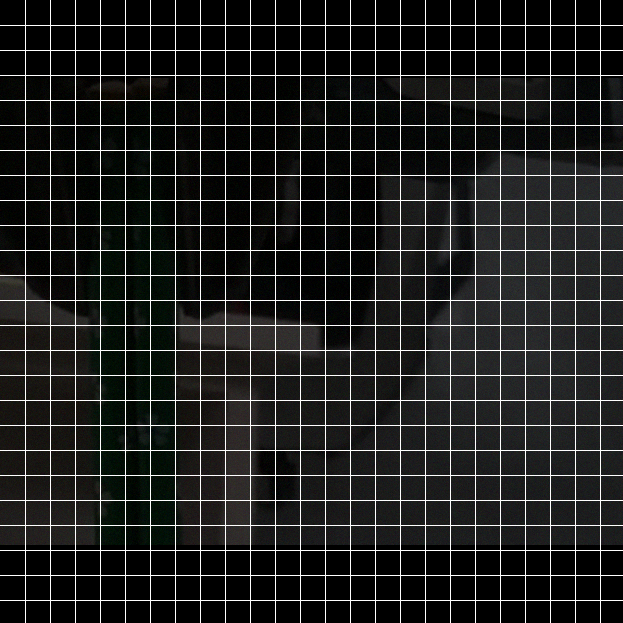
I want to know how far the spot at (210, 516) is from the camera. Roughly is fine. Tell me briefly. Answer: Maybe 44 cm.
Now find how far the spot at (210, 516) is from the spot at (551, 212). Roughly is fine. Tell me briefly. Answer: roughly 99 cm
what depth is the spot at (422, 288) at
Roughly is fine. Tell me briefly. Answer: It's roughly 83 cm from the lens.
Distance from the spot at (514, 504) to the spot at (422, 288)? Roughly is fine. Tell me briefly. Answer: 42 cm or so.
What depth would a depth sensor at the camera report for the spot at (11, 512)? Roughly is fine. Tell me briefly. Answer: About 52 cm.
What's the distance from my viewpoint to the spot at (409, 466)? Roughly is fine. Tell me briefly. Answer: It's about 105 cm away.
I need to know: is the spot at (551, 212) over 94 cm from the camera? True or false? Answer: True
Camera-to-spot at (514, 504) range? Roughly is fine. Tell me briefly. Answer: 111 cm, roughly.
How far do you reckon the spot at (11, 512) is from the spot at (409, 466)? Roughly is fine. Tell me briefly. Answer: Best guess: 63 cm.
